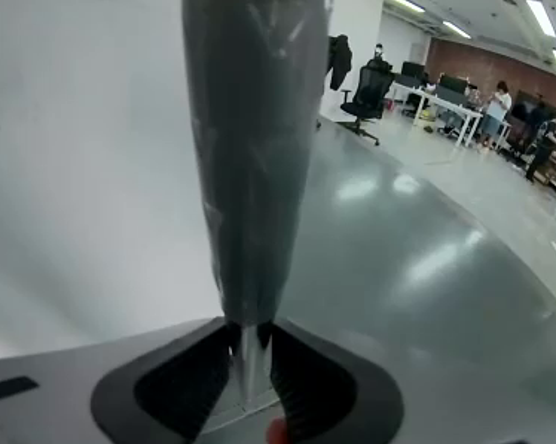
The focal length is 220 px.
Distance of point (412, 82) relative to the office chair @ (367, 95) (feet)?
8.8ft
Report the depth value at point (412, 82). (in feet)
14.5ft
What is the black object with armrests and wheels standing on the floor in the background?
It is an office chair.
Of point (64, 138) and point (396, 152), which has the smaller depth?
Point (64, 138)
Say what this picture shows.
A gripper holds a long grey item wrapped in shiny clear plastic above a smooth grey surface, with an office in the background.
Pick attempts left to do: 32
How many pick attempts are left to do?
There are 32 pick attempts left to do.
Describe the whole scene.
In the foreground, dark gripper fingers are closed around the narrow end of a grey item in clear plastic, next to a pale, plain surface. Behind it is a bright office with white desks, monitors, black chairs and a reddish-brown wall. Someone in a light top is standing near the desks.
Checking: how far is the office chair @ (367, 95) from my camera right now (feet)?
9.9ft
